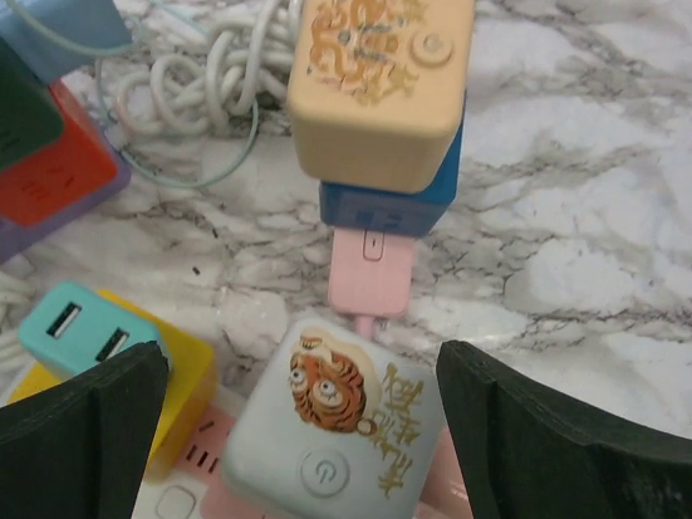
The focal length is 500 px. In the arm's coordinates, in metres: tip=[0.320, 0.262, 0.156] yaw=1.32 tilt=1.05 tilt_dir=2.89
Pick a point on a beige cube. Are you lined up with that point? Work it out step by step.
Beige cube: at (381, 65)
Spot straight below the gripper: (300, 354)
Offset right in the picture ≈ 0.026 m
Offset up in the picture ≈ 0.090 m
Picture right, in the arm's axes = (cos(yaw), sin(yaw)) = (cos(1.32), sin(1.32)) = (0.248, 0.969)
Picture up, in the arm's axes = (-sin(yaw), cos(yaw)) = (-0.969, 0.248)
Move = offset right × picture right + offset up × picture up = 0.026 × (0.248, 0.969) + 0.090 × (-0.969, 0.248) = (-0.081, 0.048) m
New position = tip + move = (0.320, 0.262) + (-0.081, 0.048) = (0.239, 0.310) m
Length of the move = √((-0.081)² + 0.048²) = 0.094 m
Lined up (within 0.02 m)? 0.094 ≥ 0.02, so no
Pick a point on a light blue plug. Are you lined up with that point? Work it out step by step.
Light blue plug: at (75, 329)
Spot straight below the gripper: (300, 354)
Offset right in the picture ≈ -0.071 m
Offset up in the picture ≈ 0.009 m
Picture right, in the arm's axes = (cos(yaw), sin(yaw)) = (cos(1.32), sin(1.32)) = (0.248, 0.969)
Picture up, in the arm's axes = (-sin(yaw), cos(yaw)) = (-0.969, 0.248)
Move = offset right × picture right + offset up × picture up = -0.071 × (0.248, 0.969) + 0.009 × (-0.969, 0.248) = (-0.026, -0.067) m
New position = tip + move = (0.320, 0.262) + (-0.026, -0.067) = (0.294, 0.195) m
Length of the move = √((-0.026)² + (-0.067)²) = 0.072 m
Lined up (within 0.02 m)? 0.072 ≥ 0.02, so no
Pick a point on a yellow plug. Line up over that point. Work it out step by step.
Yellow plug: at (194, 380)
Spot straight below the gripper: (300, 354)
Offset right in the picture ≈ -0.046 m
Offset up in the picture ≈ -0.007 m
Picture right, in the arm's axes = (cos(yaw), sin(yaw)) = (cos(1.32), sin(1.32)) = (0.248, 0.969)
Picture up, in the arm's axes = (-sin(yaw), cos(yaw)) = (-0.969, 0.248)
Move = offset right × picture right + offset up × picture up = -0.046 × (0.248, 0.969) + (-0.007) × (-0.969, 0.248) = (-0.005, -0.046) m
New position = tip + move = (0.320, 0.262) + (-0.005, -0.046) = (0.315, 0.216) m
Length of the move = √((-0.005)² + (-0.046)²) = 0.046 m
Already lined up (within 0.02 m)? 0.046 ≥ 0.02, so no
